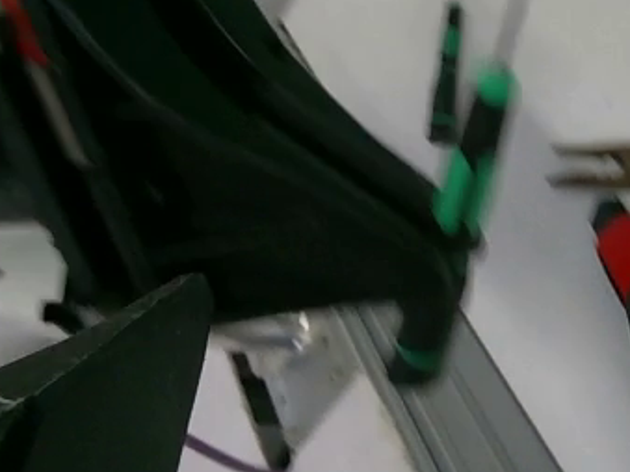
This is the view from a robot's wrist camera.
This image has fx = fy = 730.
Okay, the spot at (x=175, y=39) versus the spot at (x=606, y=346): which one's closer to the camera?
the spot at (x=175, y=39)
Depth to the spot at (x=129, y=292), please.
20.8 centimeters
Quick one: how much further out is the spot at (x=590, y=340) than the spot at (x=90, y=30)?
17.8 centimeters
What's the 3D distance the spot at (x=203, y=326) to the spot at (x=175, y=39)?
8.2 centimeters
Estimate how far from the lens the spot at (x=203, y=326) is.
15.4 centimeters
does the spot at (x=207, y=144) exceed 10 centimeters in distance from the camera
yes
